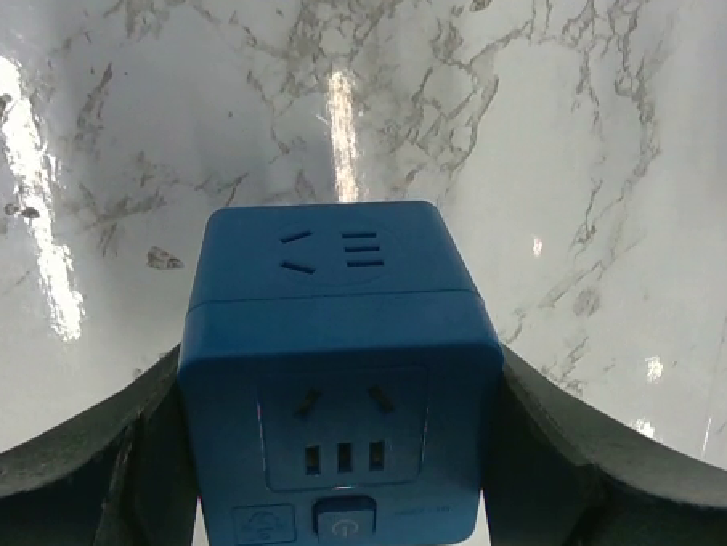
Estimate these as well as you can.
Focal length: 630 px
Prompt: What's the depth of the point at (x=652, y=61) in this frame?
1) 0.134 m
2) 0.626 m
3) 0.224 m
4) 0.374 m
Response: 3

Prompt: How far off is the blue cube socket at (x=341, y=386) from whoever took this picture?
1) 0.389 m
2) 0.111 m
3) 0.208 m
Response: 2

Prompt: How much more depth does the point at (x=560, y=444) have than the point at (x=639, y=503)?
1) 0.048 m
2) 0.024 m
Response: 2

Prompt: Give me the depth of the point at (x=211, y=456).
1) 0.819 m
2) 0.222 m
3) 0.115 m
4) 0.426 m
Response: 3

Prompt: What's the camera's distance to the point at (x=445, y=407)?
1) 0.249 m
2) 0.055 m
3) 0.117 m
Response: 3

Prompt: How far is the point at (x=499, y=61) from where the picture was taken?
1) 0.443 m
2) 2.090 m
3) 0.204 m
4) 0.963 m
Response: 3

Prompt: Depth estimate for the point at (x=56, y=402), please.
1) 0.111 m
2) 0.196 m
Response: 2

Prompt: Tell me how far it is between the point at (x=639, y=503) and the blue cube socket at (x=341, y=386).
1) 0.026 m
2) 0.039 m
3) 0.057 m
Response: 3

